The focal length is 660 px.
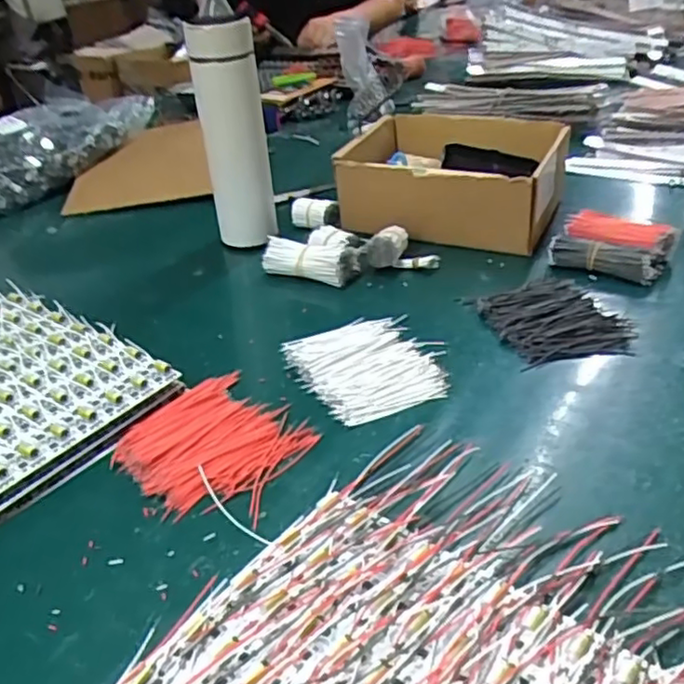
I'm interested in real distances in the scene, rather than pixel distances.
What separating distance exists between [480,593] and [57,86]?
1.158 meters

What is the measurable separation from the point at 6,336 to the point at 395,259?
1.202 ft

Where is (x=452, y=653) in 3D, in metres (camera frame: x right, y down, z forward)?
(0.052, 0.148, 0.313)

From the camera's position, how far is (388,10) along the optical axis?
226.0cm

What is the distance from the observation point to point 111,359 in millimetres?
525

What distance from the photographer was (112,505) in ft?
1.373

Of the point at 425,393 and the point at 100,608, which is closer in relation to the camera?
the point at 100,608

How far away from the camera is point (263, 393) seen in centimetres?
51.3

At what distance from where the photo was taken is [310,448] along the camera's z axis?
456 millimetres

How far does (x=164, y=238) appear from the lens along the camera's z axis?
777 mm

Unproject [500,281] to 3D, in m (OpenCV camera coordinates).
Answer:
(0.150, -0.057, 0.624)

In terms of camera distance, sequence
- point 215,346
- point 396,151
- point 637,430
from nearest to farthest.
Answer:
point 637,430 < point 215,346 < point 396,151

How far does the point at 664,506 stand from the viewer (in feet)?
1.263

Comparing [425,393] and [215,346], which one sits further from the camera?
[215,346]

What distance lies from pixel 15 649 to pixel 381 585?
0.626ft

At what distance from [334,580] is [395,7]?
230.1 centimetres

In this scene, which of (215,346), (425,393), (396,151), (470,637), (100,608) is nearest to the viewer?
(470,637)

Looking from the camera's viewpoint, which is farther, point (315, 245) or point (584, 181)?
point (584, 181)

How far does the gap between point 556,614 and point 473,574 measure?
45 mm

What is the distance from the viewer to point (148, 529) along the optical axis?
1.313 ft

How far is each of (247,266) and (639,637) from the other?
1.754 feet

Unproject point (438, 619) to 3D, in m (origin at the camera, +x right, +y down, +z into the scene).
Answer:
(0.048, 0.138, 0.328)

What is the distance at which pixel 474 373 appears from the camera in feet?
1.679
